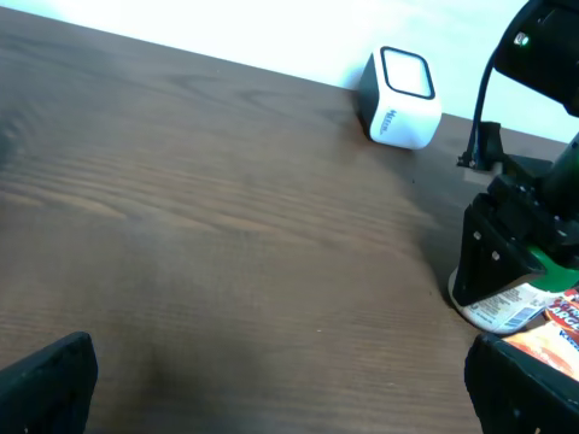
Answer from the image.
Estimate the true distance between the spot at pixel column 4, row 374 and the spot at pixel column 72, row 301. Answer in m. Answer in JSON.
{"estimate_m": 0.19}
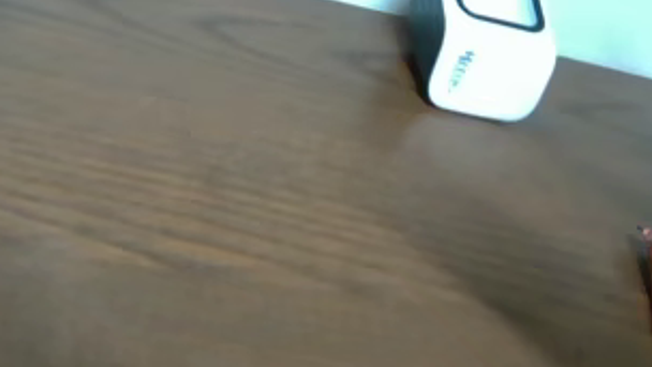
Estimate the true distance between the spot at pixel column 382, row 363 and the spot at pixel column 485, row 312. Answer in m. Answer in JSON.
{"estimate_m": 0.08}
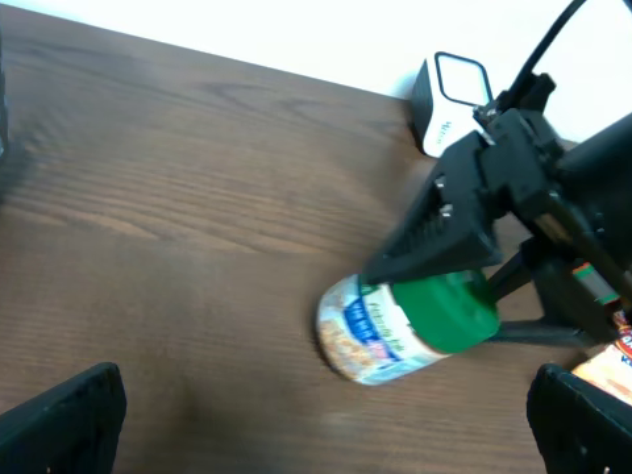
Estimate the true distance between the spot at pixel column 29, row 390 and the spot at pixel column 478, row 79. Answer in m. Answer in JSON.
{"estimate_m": 0.53}
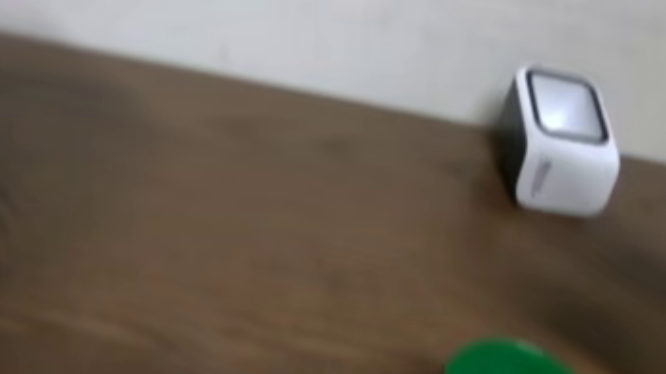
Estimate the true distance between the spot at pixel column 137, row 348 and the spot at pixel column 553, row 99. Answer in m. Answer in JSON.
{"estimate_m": 0.40}
